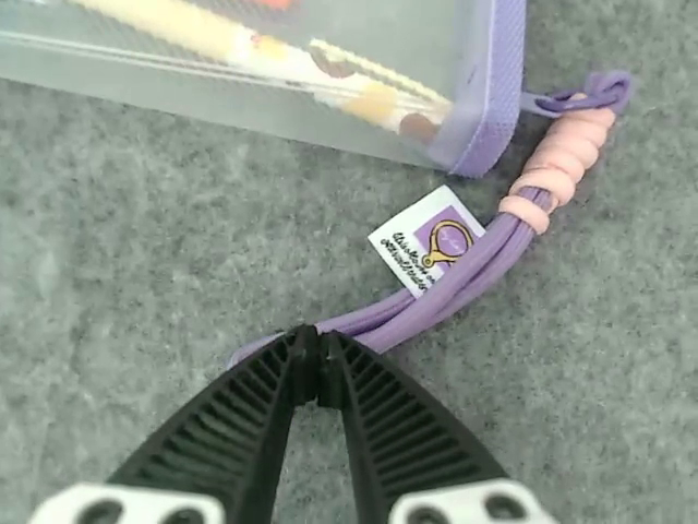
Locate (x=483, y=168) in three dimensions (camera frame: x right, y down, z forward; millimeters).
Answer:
(35, -27, 141)

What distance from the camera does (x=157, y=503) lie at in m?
0.070

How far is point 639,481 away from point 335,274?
0.360 feet

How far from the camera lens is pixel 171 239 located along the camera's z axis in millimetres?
134

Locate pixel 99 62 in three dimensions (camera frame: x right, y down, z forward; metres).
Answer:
(-0.072, -0.055, 0.136)

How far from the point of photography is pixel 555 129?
0.148 meters

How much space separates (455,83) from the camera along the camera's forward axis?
150 millimetres

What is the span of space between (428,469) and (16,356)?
0.109 m

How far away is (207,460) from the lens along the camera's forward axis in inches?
3.28

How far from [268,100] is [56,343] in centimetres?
8.7

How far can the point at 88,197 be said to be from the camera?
13.2 cm

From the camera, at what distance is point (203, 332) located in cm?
13.3

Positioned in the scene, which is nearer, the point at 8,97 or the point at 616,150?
the point at 8,97

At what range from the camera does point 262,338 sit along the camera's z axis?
13.6 cm

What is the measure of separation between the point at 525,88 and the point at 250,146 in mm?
86

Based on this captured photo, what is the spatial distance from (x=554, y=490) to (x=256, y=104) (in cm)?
14.0

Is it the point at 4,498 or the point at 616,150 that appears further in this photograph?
the point at 616,150

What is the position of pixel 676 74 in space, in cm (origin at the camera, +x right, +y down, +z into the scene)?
(10.3, -6.1, 16.1)

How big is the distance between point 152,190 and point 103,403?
5.8 cm

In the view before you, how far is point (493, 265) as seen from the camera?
0.458ft
